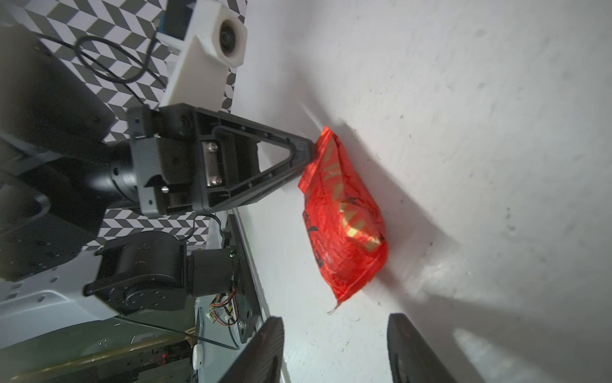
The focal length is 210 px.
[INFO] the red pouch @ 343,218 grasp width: 4.4 centimeters
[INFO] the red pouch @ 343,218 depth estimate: 10.9 centimeters
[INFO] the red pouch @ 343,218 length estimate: 8.6 centimeters
